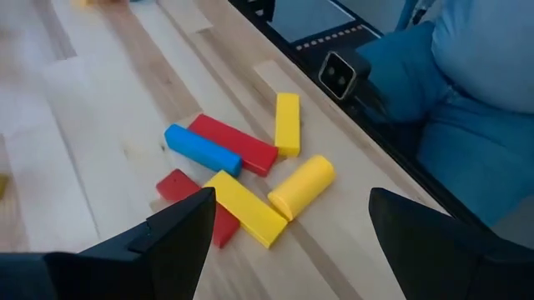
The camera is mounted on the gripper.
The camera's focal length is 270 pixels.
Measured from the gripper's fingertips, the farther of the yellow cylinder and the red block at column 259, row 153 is the red block.
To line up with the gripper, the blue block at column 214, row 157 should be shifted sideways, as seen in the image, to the right.
